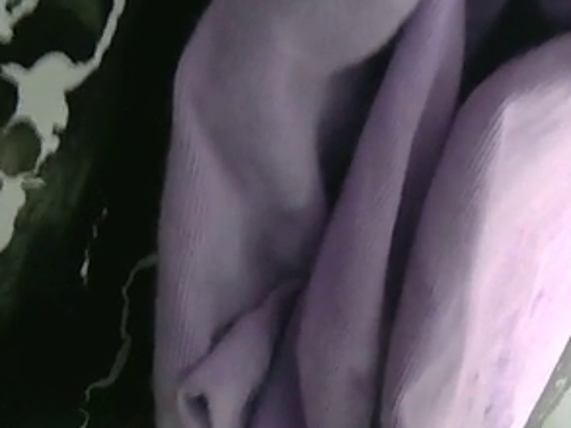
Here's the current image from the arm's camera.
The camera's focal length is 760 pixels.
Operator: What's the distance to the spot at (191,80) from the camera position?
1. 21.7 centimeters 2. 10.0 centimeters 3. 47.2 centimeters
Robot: 2.
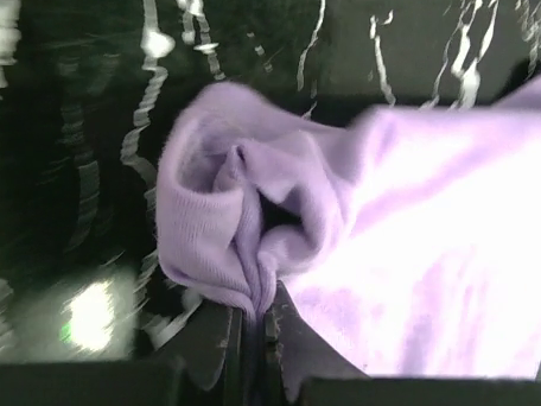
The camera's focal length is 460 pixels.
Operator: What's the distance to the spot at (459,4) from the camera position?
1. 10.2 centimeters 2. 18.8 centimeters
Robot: 2.
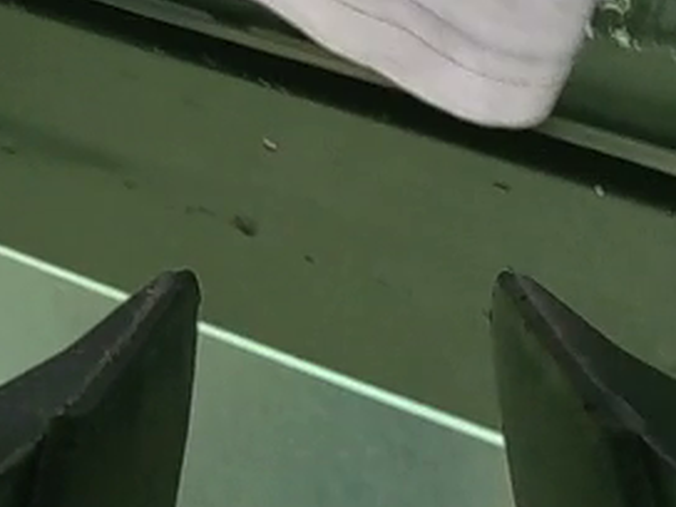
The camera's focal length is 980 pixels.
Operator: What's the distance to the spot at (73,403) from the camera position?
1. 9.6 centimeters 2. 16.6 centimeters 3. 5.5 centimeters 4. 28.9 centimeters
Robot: 1.
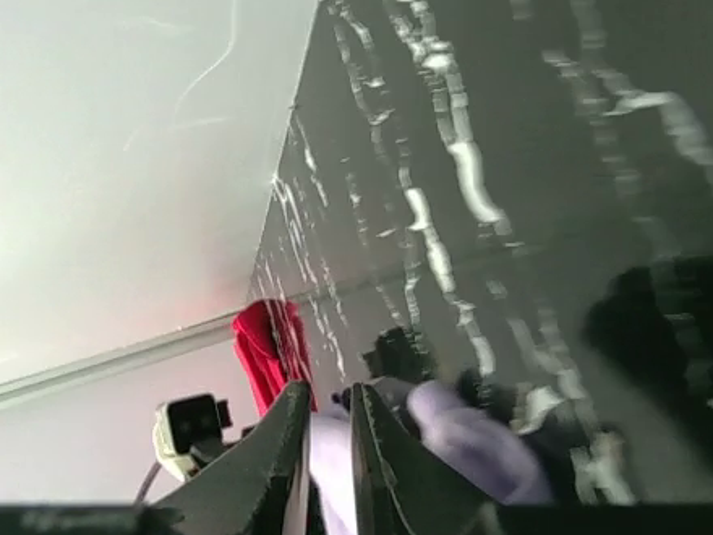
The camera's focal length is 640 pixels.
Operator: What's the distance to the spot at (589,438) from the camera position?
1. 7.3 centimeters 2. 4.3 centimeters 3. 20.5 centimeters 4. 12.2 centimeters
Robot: 4.
